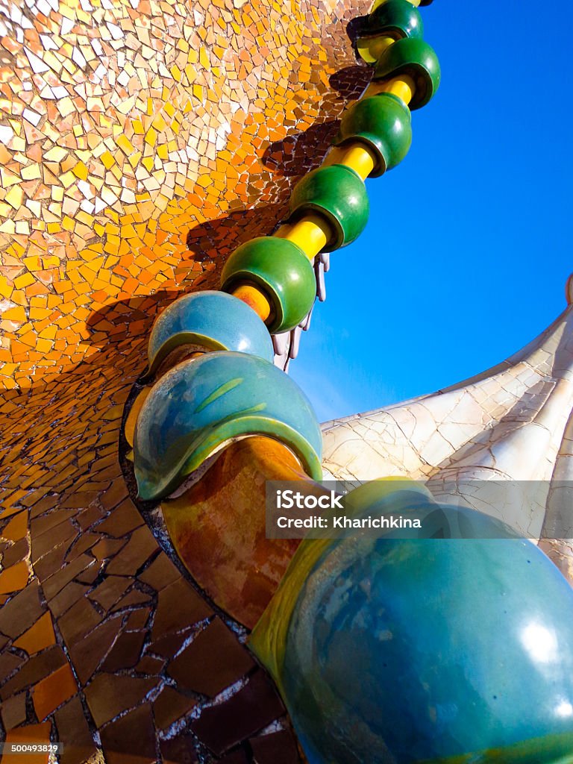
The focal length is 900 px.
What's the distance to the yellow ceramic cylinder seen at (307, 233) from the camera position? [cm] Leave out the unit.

242

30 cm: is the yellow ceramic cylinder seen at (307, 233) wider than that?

no

